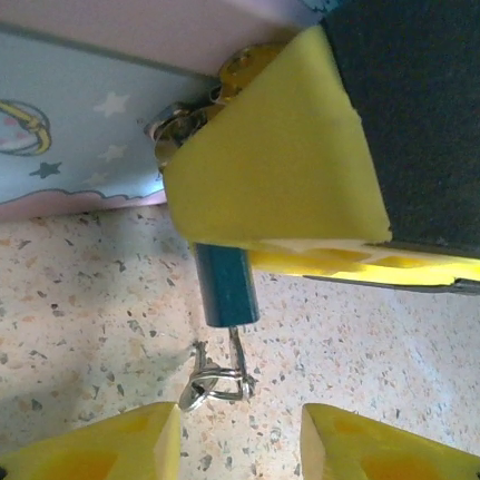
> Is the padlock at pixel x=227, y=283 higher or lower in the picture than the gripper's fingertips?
The padlock at pixel x=227, y=283 is higher in the picture.
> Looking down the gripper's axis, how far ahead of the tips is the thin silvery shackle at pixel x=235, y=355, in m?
0.041 m forward.
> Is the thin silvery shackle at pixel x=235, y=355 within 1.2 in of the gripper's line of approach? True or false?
True.
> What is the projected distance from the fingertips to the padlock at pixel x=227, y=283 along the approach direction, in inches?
The padlock at pixel x=227, y=283: 0.4 in.
